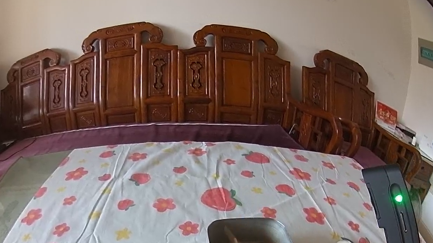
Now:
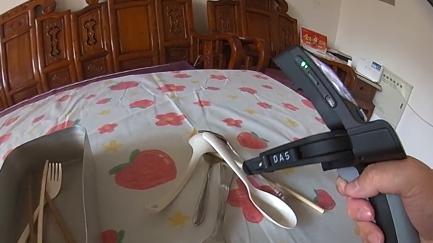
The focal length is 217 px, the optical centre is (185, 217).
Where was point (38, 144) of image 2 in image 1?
[235, 223]
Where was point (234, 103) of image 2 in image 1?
[349, 203]
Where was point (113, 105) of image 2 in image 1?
[260, 183]
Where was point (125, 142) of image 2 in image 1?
[291, 234]
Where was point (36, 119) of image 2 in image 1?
[177, 169]
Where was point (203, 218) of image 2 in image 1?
out of view
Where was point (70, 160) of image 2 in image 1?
[252, 242]
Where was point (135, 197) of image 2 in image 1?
out of view
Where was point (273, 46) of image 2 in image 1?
[353, 120]
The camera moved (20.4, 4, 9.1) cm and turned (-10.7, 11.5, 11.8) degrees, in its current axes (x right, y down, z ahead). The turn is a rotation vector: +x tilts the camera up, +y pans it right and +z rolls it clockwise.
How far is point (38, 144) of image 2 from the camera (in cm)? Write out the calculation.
Match in image 1: (235, 223)
Lens distortion: too large to triangulate
Depth by eye ≈ 23.3 cm
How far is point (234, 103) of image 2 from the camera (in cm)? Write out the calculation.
Match in image 1: (349, 203)
Lens distortion: too large to triangulate
Depth by eye ≈ 40.6 cm
